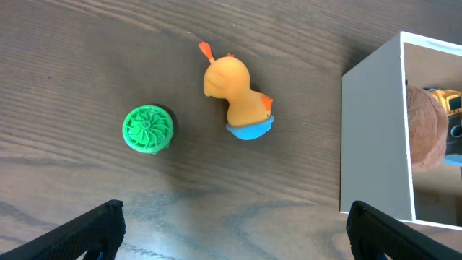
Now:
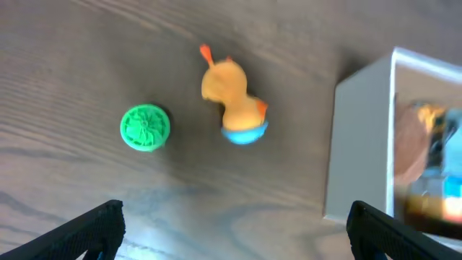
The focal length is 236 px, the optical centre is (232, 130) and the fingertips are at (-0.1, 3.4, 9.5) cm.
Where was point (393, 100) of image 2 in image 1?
[404, 84]
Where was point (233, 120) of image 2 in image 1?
[238, 115]
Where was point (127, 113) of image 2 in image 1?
[128, 115]
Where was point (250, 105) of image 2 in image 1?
[255, 98]
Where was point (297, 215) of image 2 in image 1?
[311, 212]
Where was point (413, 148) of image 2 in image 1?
[430, 132]
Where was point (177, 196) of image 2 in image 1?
[183, 198]
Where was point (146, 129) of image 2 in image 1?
[148, 130]
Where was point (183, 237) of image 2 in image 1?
[192, 240]
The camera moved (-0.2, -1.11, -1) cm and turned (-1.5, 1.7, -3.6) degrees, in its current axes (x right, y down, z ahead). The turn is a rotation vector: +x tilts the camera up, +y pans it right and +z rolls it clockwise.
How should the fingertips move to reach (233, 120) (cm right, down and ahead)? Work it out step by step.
Match in image 1: (238, 115)
Lens distortion: small
Corrected for the turn = (238, 115) rotated by (1.5, -1.7, 3.6) degrees = (232, 109)
Parallax in y = 109 - 120 = -11 px
Pixels from centre = 109 - 130 = -21 px
Depth = (focal length * move down - pixels from centre * move ahead) / parallax = (236 * (-1.11) - (-21) * (-1)) / (-11) = (-261.96 - 21) / (-11) = -282.96 / (-11) = 25.7 cm
Right of the camera = (x - centre x) * depth / focal length = (233 - 232) * 25.7 / 236 = 0.1 cm
Down from the camera = (y - centre y) * depth / focal length = (120 - 130) * 25.7 / 236 = -1.1 cm
From the fingertips = (right, down, depth) - fingertips = (0.1, -1.1, 25.7) - (-0.1, 3.4, 9.5) = (0.2, -4.5, 16.2) cm
Between the fingers? no
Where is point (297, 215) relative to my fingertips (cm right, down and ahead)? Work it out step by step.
Match in image 1: (311, 212)
Lens distortion: small
Corrected for the turn = (311, 212) rotated by (1.5, -1.7, 3.6) degrees = (298, 209)
Parallax in y = 209 - 215 = -6 px, too small to triangulate
Depth by eye: about 29.5 cm
Right of the camera: about 8.2 cm
Down from the camera: about 10.8 cm
From the fingertips = (right, down, depth) - fingertips = (8.2, 10.8, 29.5) - (-0.1, 3.4, 9.5) = (8.3, 7.4, 20.0) cm
Between the fingers? no
